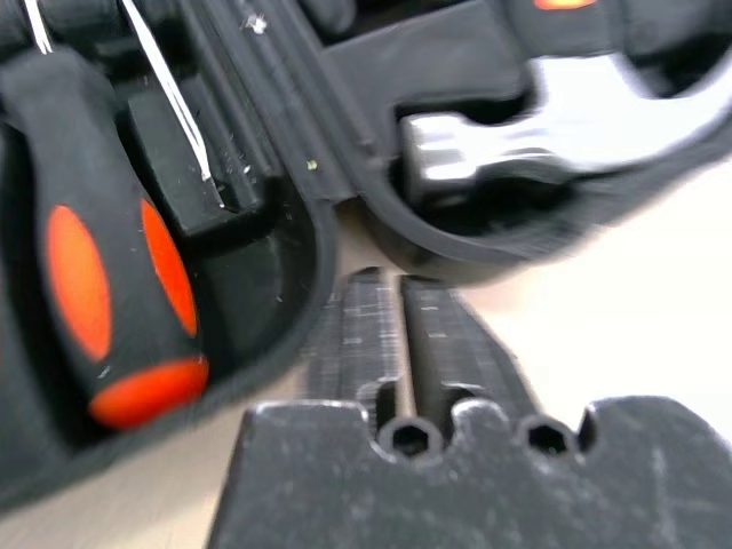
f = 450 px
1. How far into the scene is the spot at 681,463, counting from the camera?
~2.0 in
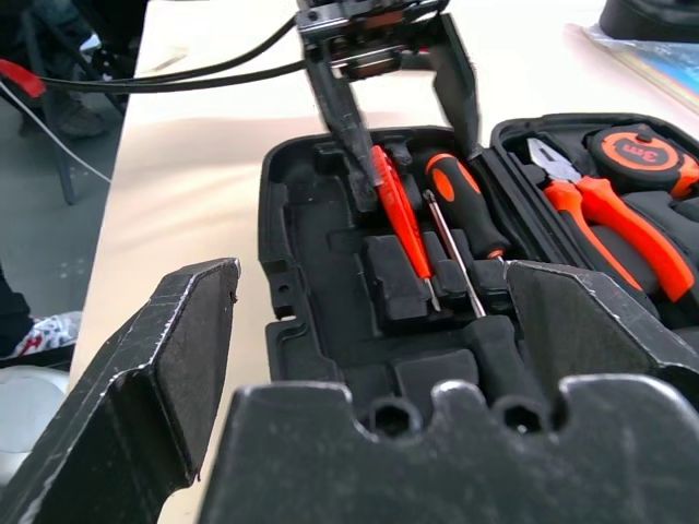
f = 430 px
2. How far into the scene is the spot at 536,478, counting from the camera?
~1.6 in
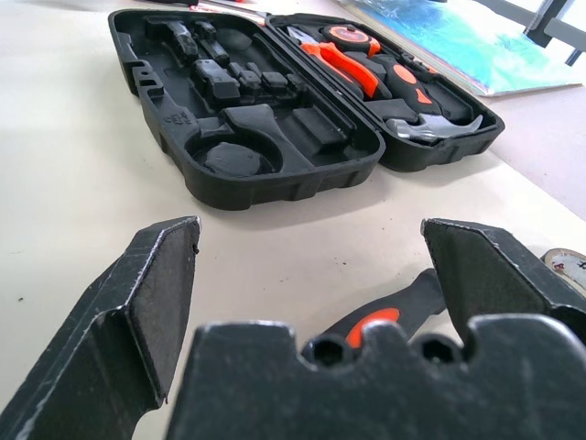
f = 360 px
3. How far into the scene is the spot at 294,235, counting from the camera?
~8.1 in
